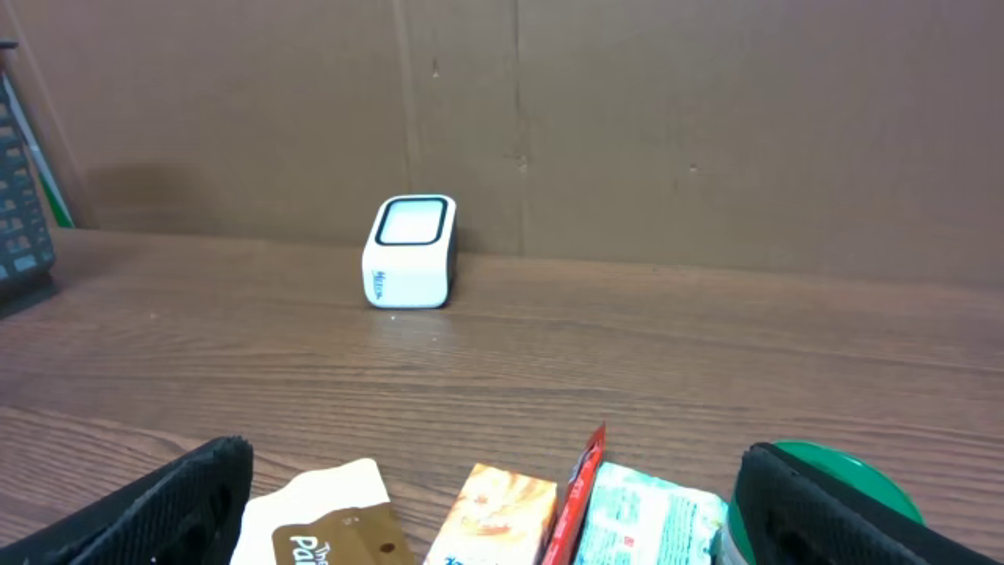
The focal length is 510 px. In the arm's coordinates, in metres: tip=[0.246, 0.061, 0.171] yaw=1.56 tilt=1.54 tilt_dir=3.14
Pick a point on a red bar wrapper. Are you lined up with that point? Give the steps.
Red bar wrapper: at (587, 462)
Where the gripper would land if lowered straight down: below the image
Offset right in the image ≈ 0.044 m
Offset up in the image ≈ 0.152 m
Image right, in the arm's axes = (cos(yaw), sin(yaw)) = (cos(1.56), sin(1.56)) = (0.011, 1.000)
Image up, in the arm's axes = (-sin(yaw), cos(yaw)) = (-1.000, 0.011)
Move = offset right × image right + offset up × image up = 0.044 × (0.011, 1.000) + 0.152 × (-1.000, 0.011) = (-0.152, 0.046) m
Target = tip + move = (0.246, 0.061) + (-0.152, 0.046) = (0.094, 0.107) m
Distance to move = √((-0.152)² + 0.046²) = 0.159 m
Lined up (within 0.02 m)? 0.159 ≥ 0.02, so no
